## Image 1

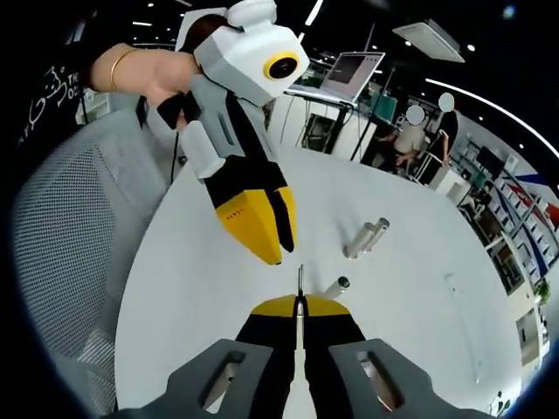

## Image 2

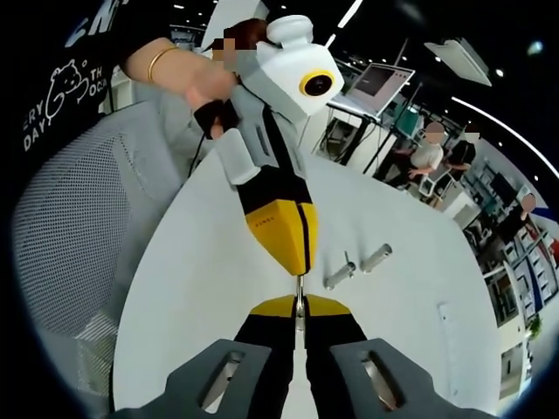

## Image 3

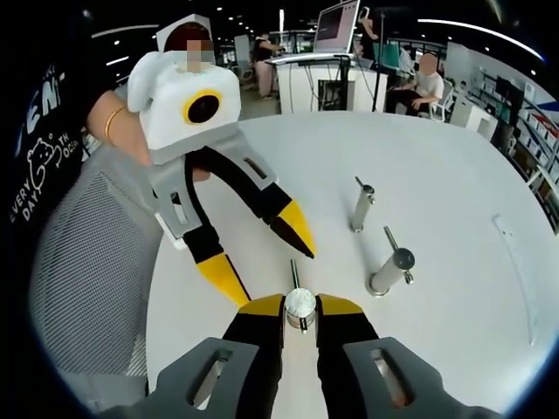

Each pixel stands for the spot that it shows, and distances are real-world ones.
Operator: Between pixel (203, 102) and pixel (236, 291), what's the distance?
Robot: 12.3 cm
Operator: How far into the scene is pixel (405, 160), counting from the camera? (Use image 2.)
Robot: I'd say 220.7 cm.
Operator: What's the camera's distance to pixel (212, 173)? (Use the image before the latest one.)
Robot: I'd estimate 33.6 cm.
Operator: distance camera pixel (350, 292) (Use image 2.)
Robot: I'd say 26.0 cm.
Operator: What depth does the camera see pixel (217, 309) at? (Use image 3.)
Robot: That's 16.0 cm.
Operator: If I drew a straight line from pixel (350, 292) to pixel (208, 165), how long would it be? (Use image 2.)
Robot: ~35.8 cm
